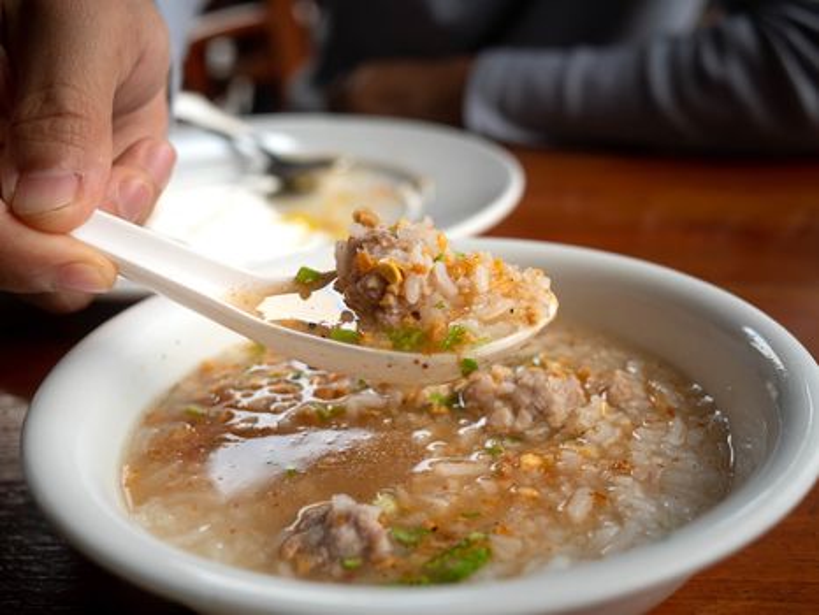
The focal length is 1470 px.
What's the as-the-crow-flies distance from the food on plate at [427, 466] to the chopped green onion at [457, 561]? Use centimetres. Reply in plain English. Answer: About 3.5cm, straight-line.
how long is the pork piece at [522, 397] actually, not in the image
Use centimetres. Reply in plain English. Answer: Best guess, 2.6cm.
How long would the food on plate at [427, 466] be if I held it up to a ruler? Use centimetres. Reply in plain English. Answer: Somewhere around 12.2cm.
